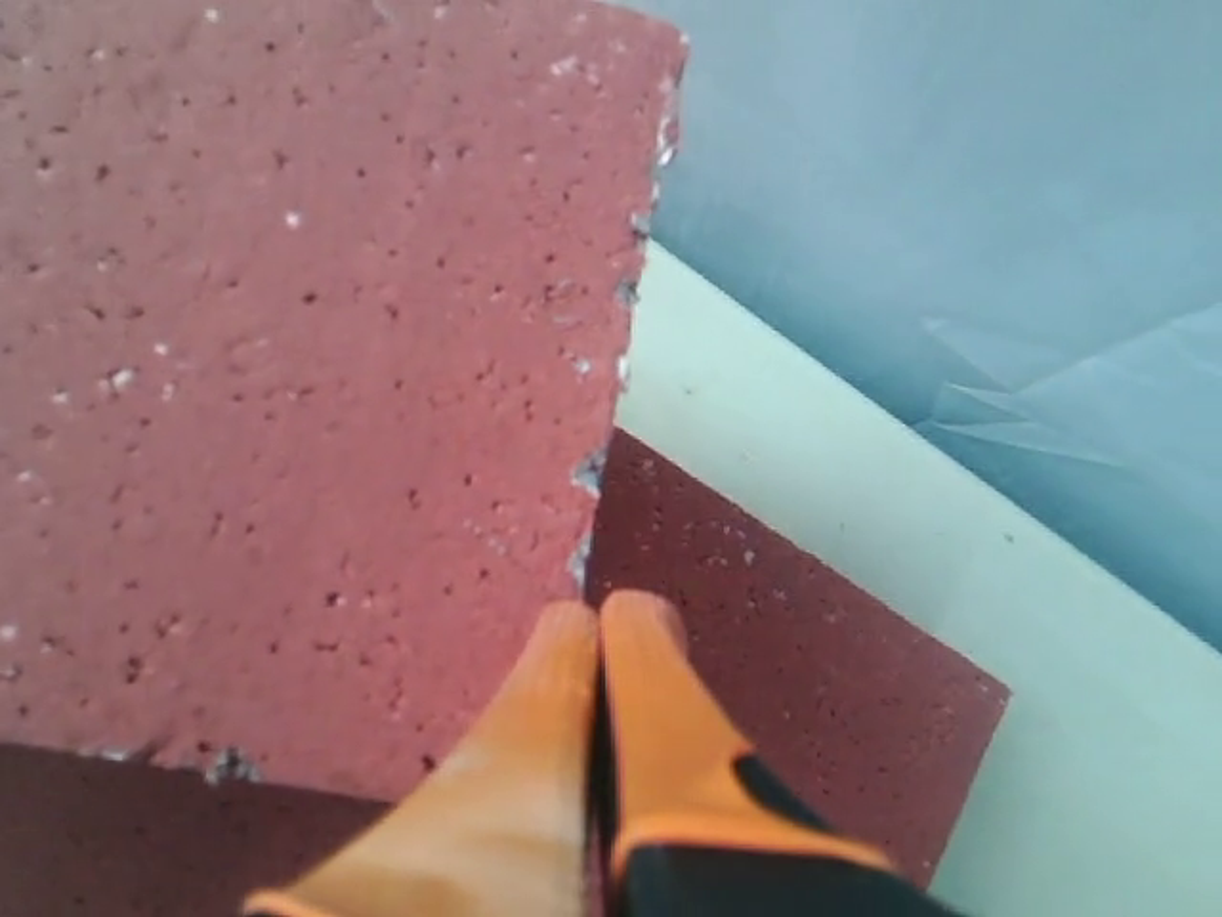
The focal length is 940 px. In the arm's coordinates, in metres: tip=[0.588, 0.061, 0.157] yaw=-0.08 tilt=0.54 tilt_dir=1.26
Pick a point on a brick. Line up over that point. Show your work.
Brick: pixel (875, 721)
Where the gripper would land: (516, 618)
Gap right in the picture: about 0.096 m
Gap up in the picture: about -0.024 m
Picture right, in the arm's axes = (cos(yaw), sin(yaw)) = (cos(-0.08), sin(-0.08)) = (0.997, -0.080)
Picture up, in the arm's axes = (-sin(yaw), cos(yaw)) = (0.080, 0.997)
Move = gap right * picture right + gap up * picture up = 0.096 * (0.997, -0.080) + (-0.024) * (0.080, 0.997) = (0.094, -0.032) m
Goal = tip + move = (0.588, 0.061) + (0.094, -0.032) = (0.682, 0.029) m
Distance to move = sqrt(0.094^2 + (-0.032)^2) = 0.099 m
Already lined up (within 0.02 m)? 0.099 >= 0.02, so no
